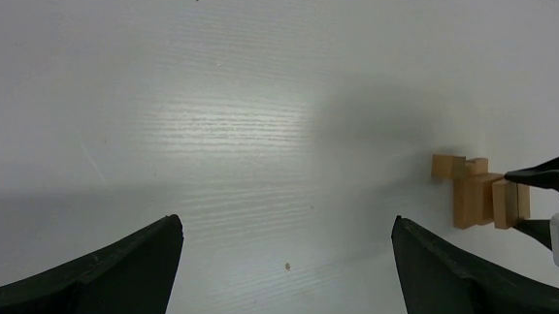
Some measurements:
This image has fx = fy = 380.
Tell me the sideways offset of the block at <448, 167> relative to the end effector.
16.1 centimetres to the right
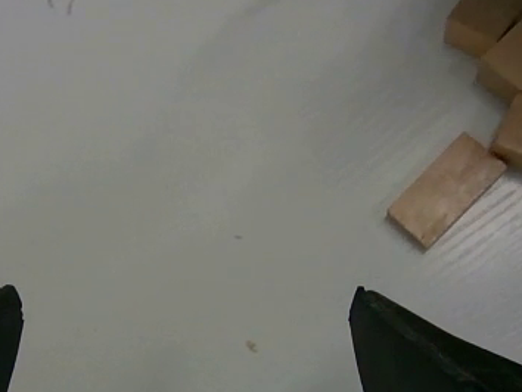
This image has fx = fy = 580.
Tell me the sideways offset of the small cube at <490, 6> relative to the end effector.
13.1 centimetres to the right
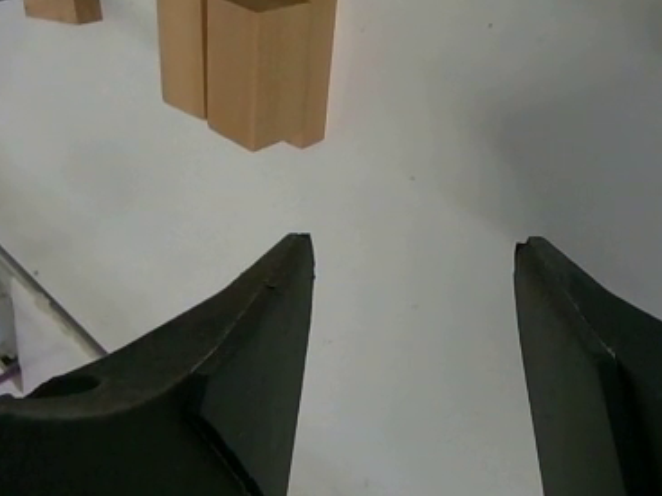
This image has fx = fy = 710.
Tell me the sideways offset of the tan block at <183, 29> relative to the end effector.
8.0 centimetres to the left
